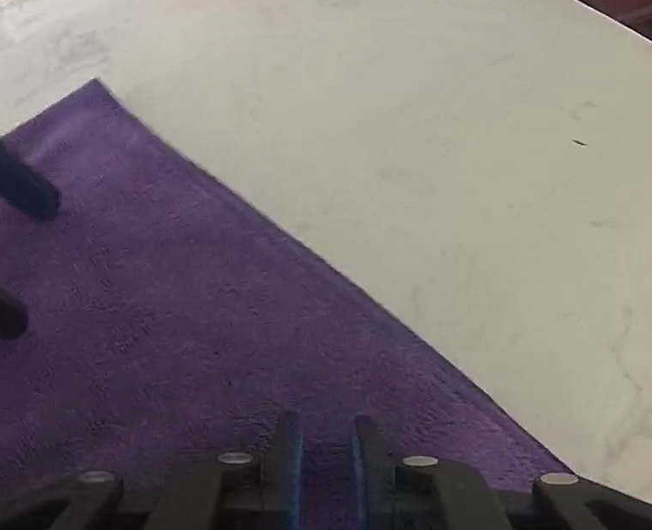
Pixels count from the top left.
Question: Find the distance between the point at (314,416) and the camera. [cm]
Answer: 17.7 centimetres

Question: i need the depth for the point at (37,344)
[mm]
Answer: 202 millimetres

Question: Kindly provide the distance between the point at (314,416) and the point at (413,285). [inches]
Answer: 2.4 inches

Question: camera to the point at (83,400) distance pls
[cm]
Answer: 18.5 centimetres

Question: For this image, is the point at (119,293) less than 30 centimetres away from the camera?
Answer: yes

